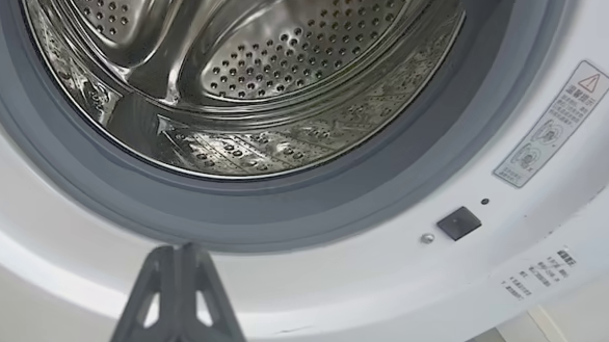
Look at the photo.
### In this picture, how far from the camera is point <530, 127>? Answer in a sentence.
The depth of point <530, 127> is 351 mm.

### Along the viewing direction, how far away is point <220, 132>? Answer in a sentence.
The z-distance from the camera to point <220, 132> is 717 mm.

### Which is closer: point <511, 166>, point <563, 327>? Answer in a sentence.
Point <511, 166> and point <563, 327> differ in depth, and the closer of them is point <511, 166>.

